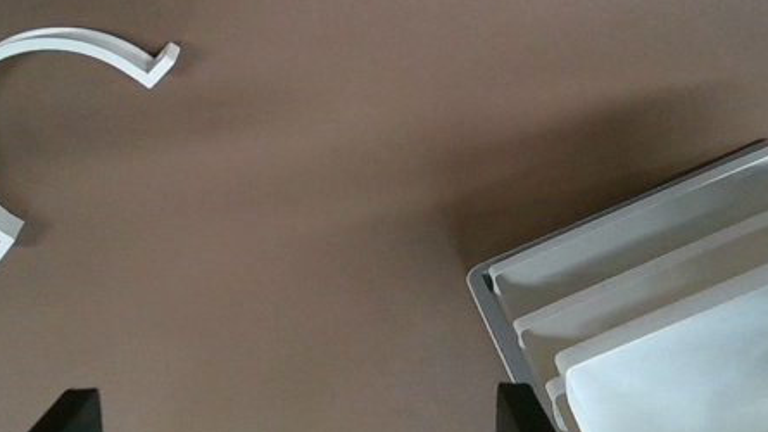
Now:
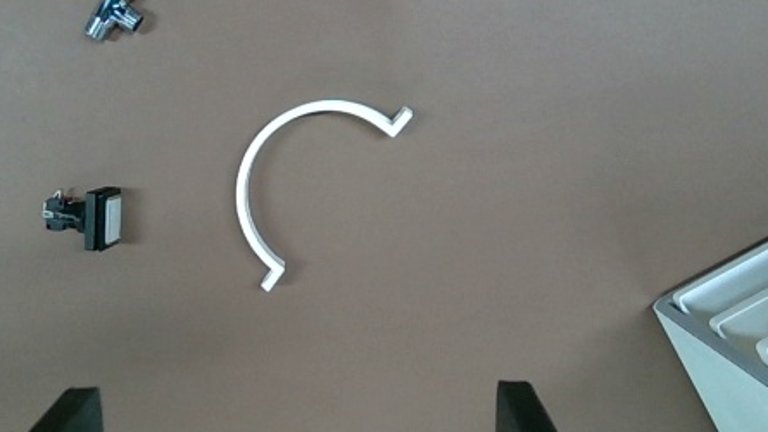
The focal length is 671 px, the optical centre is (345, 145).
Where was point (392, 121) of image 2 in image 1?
[151, 66]
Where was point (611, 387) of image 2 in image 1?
[412, 349]
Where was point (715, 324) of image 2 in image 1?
[518, 328]
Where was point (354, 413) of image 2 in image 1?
[121, 375]
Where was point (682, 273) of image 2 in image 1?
[505, 242]
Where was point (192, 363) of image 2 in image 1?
out of view
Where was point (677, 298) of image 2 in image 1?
[493, 271]
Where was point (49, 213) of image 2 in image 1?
out of view
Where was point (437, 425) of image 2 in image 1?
[218, 384]
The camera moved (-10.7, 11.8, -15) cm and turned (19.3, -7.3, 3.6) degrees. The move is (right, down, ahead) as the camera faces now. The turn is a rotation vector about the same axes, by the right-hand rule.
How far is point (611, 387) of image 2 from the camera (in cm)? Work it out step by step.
In image 1: (412, 349)
Lens distortion: small
Corrected for the turn = (412, 349) rotated by (-19.3, 7.3, -3.6) degrees = (546, 637)
Parallax in y = 637 - 387 = 250 px
Pixels from centre = 637 - 145 = 492 px
Depth = (focal length × move down - pixels from centre × move ahead) / parallax = (671 × 11.8 - 492 × (-15)) / 250 = (7917.8 - (-7380)) / 250 = 15297.8 / 250 = 61.2 cm
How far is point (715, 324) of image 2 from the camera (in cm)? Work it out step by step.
In image 1: (518, 328)
Lens distortion: small
Corrected for the turn = (518, 328) rotated by (-19.3, 7.3, -3.6) degrees = (675, 607)
Parallax in y = 607 - 324 = 283 px
Pixels from centre = 607 - 145 = 462 px
Depth = (focal length × move down - pixels from centre × move ahead) / parallax = (671 × 11.8 - 462 × (-15)) / 283 = (7917.8 - (-6930)) / 283 = 14847.8 / 283 = 52.5 cm
